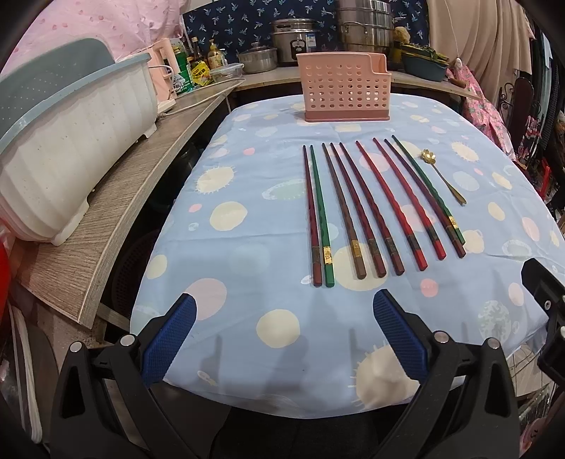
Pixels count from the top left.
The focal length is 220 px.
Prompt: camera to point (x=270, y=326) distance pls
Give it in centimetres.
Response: I'd say 16.8 centimetres.

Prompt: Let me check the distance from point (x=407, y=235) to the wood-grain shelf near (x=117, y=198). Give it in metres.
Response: Around 0.355 metres, point to point.

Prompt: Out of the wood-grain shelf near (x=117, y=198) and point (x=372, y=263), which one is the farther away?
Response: It would be the wood-grain shelf near (x=117, y=198).

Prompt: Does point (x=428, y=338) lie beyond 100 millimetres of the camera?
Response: no

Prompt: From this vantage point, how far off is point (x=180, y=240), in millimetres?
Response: The camera is 246 millimetres from point (x=180, y=240).

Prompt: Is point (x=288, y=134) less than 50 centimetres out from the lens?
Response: yes

